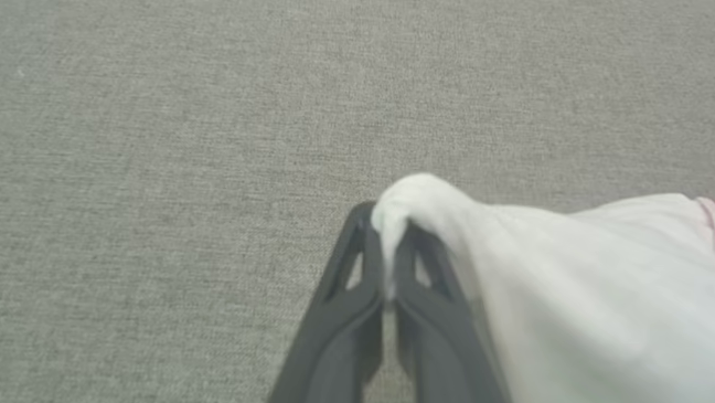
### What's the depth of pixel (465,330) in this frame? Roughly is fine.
The range from the camera to pixel (465,330) is 3 inches.

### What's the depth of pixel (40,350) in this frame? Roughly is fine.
The range from the camera to pixel (40,350) is 7 inches.

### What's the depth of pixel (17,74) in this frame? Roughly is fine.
The range from the camera to pixel (17,74) is 10 inches.

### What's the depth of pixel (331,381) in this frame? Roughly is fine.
The range from the camera to pixel (331,381) is 3 inches.

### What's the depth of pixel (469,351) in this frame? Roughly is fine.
The range from the camera to pixel (469,351) is 3 inches.

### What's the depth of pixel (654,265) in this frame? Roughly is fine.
The range from the camera to pixel (654,265) is 4 inches.

